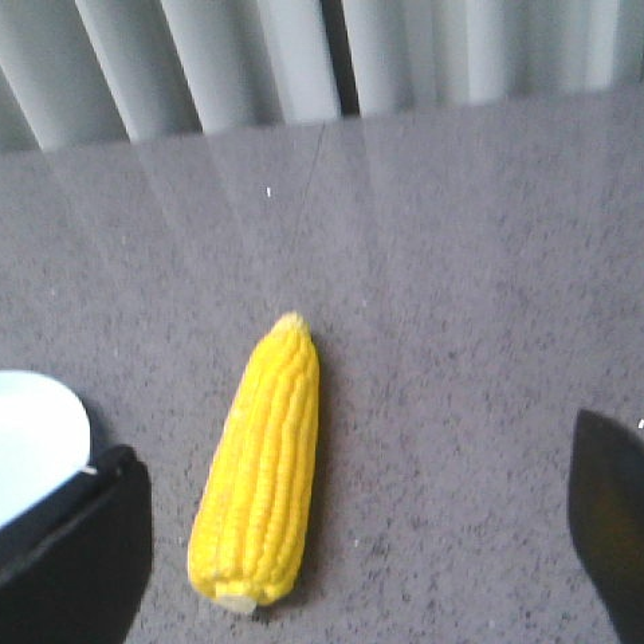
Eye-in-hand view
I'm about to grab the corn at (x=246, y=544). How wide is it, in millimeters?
47 millimeters.
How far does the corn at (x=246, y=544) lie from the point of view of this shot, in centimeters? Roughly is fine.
28 centimeters.
